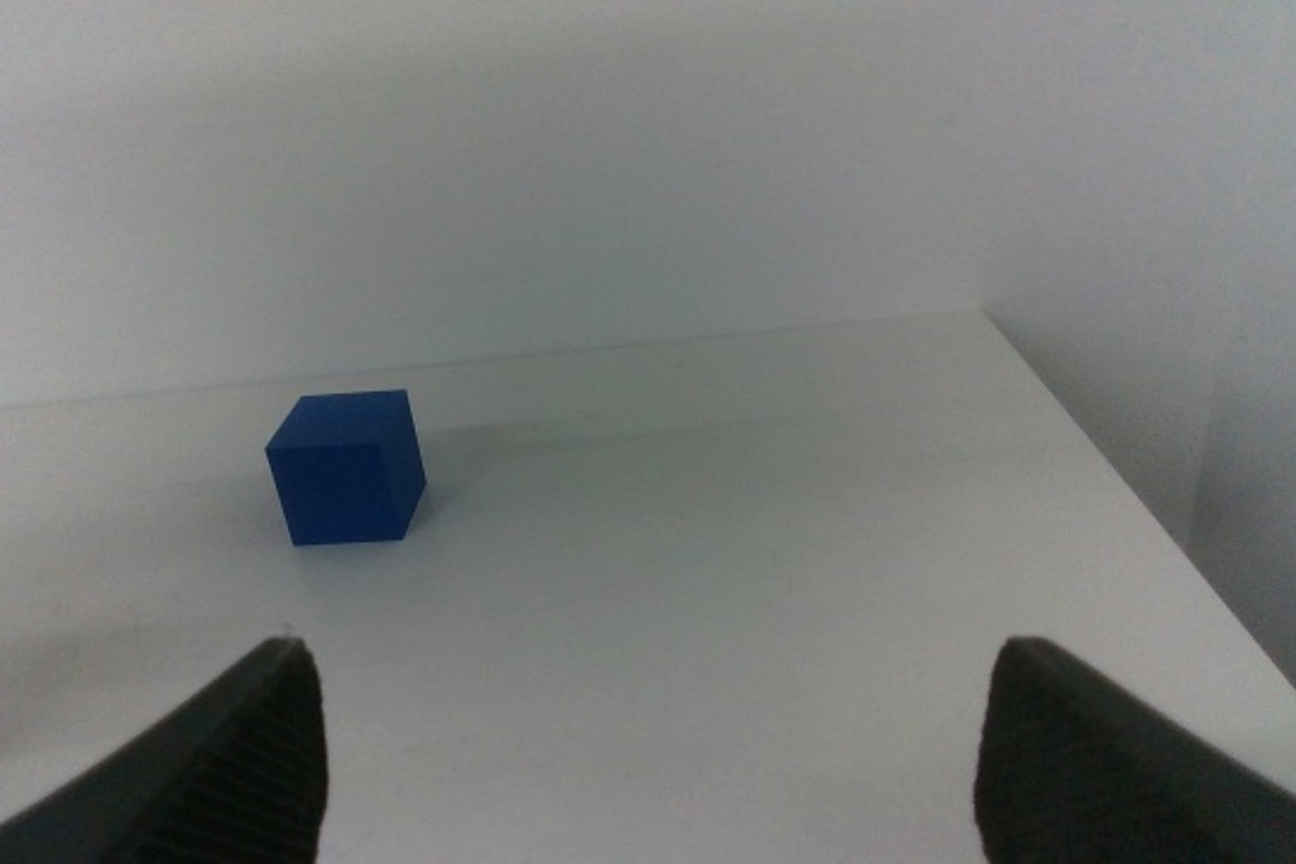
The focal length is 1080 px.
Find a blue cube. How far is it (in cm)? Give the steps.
Position in the image: (342, 452)
Edge pixels: (271, 474), (421, 462)
Apparent size = √((421 − 271)² + (474 − 462)²) = 150 px
Actual size ≈ 6.9 cm
Distance = focal length × actual size ÷ apparent size = 1080 × 6.9 ÷ 150 = 49.7 cm
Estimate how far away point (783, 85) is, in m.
0.597
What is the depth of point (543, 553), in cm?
46.9
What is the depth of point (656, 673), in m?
0.394
